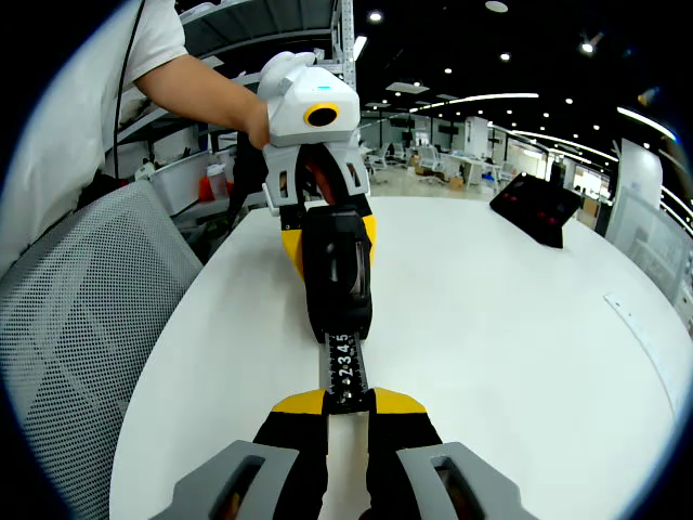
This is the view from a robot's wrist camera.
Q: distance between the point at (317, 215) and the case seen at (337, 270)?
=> 4.1 cm
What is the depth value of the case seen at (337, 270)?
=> 14.5 cm
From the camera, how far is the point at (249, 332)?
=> 17.4 cm
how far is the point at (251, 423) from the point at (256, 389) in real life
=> 2.5 cm
